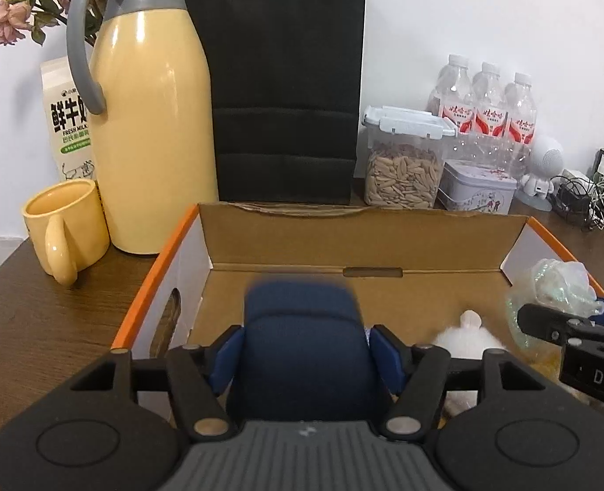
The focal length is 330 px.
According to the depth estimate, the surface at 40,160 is 0.53 m from the camera.
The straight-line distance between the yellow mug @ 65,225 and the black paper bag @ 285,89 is 0.30 m.
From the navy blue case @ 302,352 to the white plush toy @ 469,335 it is 0.12 m.
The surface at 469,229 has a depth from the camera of 0.29 m.
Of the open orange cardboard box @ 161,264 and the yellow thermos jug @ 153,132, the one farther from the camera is the yellow thermos jug.
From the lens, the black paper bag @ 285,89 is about 0.38 m away.
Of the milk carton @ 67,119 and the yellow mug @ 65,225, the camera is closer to the yellow mug.
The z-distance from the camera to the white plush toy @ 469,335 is 0.18 m.
